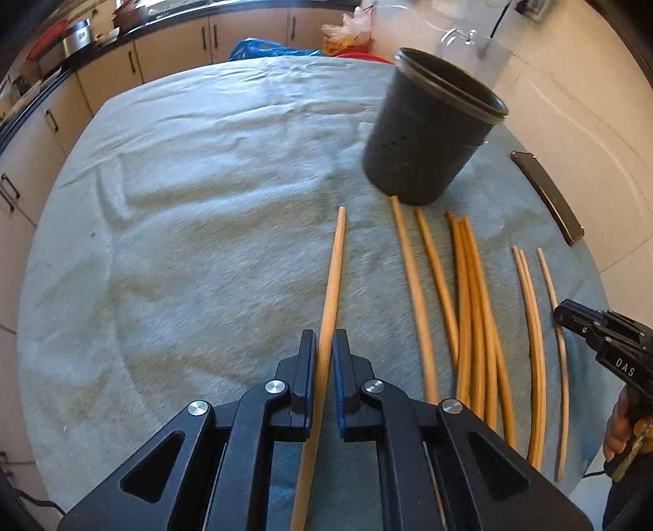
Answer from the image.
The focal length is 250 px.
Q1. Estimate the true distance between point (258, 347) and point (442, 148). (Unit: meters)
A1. ~0.160m

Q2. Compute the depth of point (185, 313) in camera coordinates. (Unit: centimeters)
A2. Depth: 12.5cm.

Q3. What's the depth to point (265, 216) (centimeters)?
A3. Approximately 15.9cm.

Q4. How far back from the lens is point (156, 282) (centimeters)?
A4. It's roughly 12.9cm from the lens.

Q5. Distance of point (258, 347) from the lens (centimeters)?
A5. I'd estimate 12.4cm.

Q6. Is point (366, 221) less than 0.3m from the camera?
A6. Yes.

